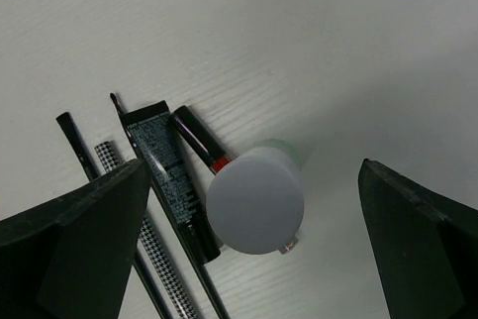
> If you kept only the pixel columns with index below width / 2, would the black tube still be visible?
yes
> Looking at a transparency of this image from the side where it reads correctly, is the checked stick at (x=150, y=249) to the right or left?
left
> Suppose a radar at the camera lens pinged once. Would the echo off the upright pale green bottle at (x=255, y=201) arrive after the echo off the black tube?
no
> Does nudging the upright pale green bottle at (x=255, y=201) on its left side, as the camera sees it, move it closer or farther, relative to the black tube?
farther
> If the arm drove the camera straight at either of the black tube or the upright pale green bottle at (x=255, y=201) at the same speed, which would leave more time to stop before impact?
the black tube
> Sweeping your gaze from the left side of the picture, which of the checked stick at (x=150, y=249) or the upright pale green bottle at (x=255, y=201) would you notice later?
the upright pale green bottle
